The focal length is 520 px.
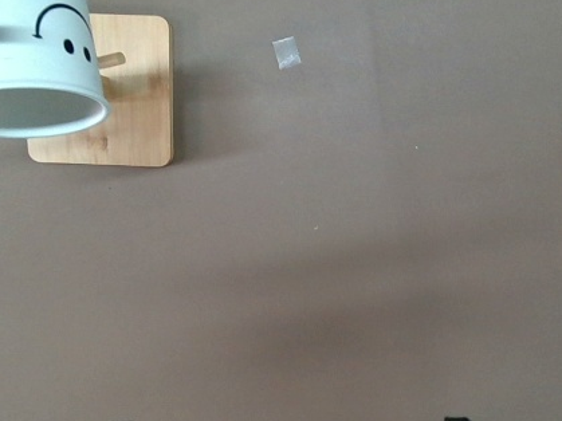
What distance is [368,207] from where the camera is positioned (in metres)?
0.58

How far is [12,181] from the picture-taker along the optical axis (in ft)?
2.05

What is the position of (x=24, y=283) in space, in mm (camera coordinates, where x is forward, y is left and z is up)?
(640, 304, -88)

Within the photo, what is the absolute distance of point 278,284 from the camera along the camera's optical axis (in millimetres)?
606

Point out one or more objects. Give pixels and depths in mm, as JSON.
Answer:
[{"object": "small pale scrap", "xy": [285, 54], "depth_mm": 571}, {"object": "cup", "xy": [15, 48], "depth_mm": 307}]

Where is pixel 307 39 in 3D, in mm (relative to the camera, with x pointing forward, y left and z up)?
(567, -30, 184)

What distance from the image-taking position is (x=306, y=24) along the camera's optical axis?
0.56 metres

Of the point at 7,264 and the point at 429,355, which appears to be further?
the point at 7,264

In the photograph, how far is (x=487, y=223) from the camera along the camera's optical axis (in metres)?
0.57

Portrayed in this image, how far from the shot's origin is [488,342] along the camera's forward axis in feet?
1.93

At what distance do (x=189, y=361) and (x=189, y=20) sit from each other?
15.35 inches

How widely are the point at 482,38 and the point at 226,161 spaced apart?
0.31 meters

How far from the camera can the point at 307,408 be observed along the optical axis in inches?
24.49

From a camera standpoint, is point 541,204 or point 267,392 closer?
point 541,204

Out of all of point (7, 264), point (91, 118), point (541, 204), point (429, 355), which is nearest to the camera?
point (91, 118)

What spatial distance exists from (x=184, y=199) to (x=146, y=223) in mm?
53

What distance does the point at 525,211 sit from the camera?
0.56 metres

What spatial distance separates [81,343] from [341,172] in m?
0.38
